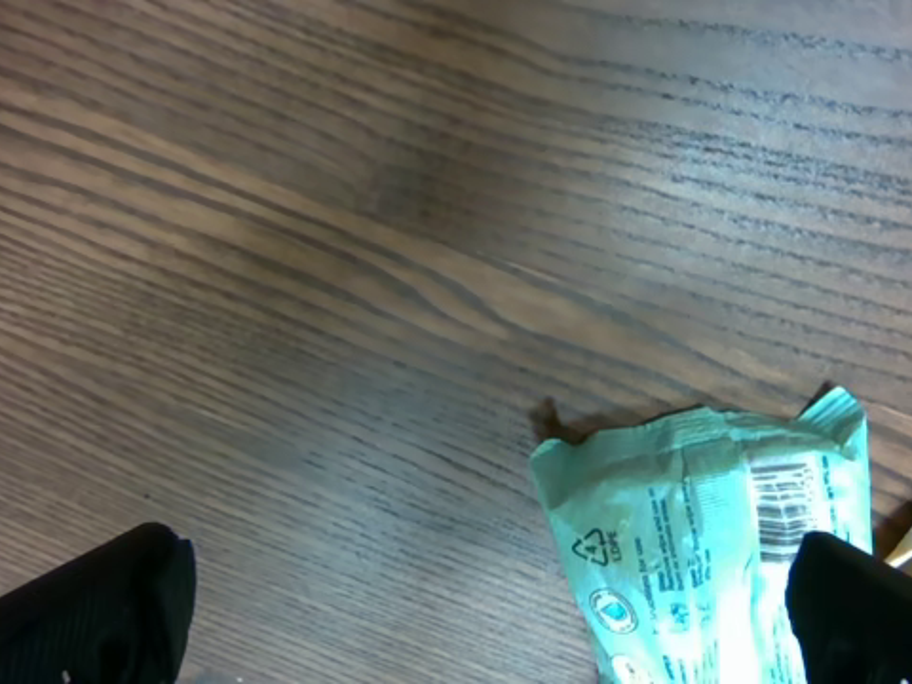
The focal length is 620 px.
1. Tell me whether the jaws would still fall short of the teal packet once pushed 80 mm along their axis. (Y/N)
N.
2. Tell me the sideways distance I'd have to cover to line up with the teal packet.
Right by 50 mm.
